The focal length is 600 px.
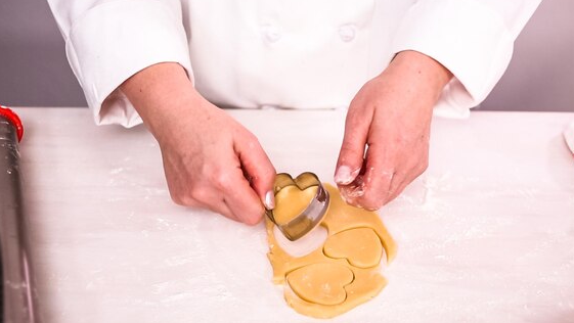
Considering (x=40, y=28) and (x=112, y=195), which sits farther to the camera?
(x=40, y=28)

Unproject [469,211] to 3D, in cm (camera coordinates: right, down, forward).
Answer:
(24, 7, 80)

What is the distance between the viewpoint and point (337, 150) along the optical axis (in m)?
0.90

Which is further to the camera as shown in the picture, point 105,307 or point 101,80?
point 101,80

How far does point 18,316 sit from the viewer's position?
1.91ft

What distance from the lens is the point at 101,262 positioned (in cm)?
71

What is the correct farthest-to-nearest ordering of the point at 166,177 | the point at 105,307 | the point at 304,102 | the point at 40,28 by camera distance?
the point at 40,28 → the point at 304,102 → the point at 166,177 → the point at 105,307

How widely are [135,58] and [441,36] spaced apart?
41 centimetres

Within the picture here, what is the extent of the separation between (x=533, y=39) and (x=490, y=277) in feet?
3.05

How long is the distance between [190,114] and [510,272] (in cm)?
43

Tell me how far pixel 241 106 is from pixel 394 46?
11.1 inches

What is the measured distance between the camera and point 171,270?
2.32 ft

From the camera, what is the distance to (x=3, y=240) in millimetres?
663

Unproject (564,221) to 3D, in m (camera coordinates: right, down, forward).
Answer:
(0.37, 0.08, 0.80)

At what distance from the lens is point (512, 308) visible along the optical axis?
0.67 metres

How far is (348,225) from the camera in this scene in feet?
2.51

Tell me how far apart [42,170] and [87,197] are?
10cm

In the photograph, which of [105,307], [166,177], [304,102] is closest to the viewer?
[105,307]

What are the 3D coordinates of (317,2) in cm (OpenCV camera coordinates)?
(5, -23, 88)

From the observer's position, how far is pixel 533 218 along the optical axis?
0.80 meters

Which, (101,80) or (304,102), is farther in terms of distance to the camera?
(304,102)

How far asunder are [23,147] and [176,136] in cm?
29

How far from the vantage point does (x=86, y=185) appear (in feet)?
2.72
